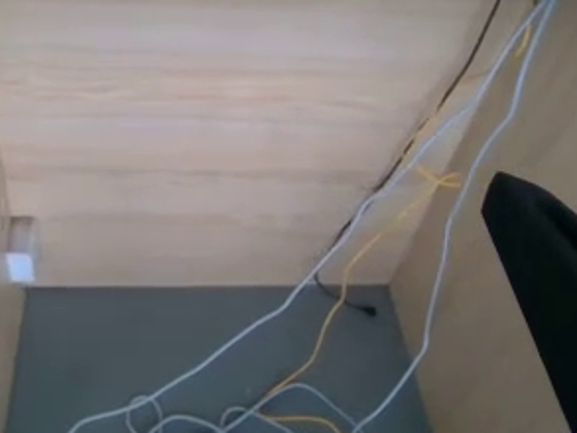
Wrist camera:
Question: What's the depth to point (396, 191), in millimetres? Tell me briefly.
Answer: By my estimate, point (396, 191) is 1163 mm from the camera.

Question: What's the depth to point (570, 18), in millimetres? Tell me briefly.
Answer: By my estimate, point (570, 18) is 875 mm from the camera.

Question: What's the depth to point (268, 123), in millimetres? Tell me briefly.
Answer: By my estimate, point (268, 123) is 1013 mm from the camera.

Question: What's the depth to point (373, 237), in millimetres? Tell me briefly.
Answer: By my estimate, point (373, 237) is 1246 mm from the camera.

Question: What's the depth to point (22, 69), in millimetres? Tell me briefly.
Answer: By my estimate, point (22, 69) is 865 mm from the camera.

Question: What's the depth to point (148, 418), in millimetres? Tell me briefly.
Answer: By my estimate, point (148, 418) is 1098 mm from the camera.

